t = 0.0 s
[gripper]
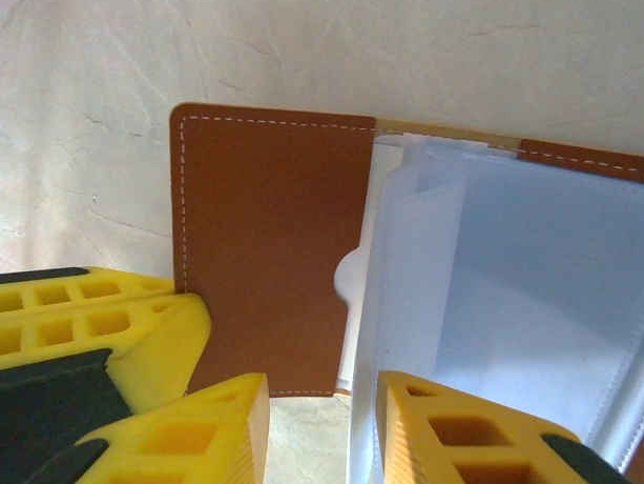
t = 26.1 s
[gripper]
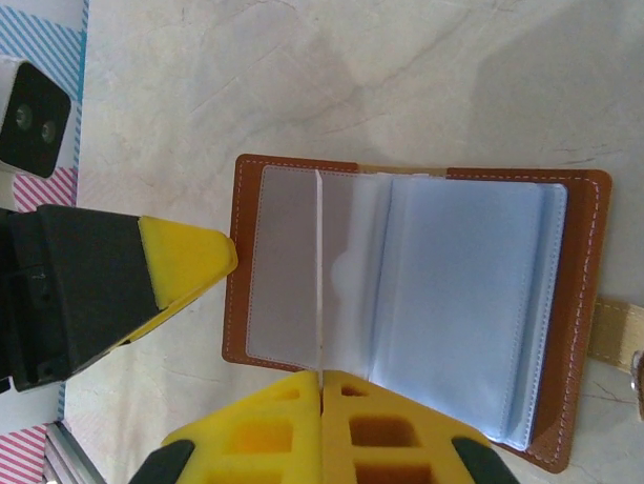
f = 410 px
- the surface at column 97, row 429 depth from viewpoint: 0.435 m
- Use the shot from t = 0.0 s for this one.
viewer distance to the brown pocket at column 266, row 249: 0.129 m
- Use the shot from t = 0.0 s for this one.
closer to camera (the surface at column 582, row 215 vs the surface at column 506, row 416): The surface at column 506, row 416
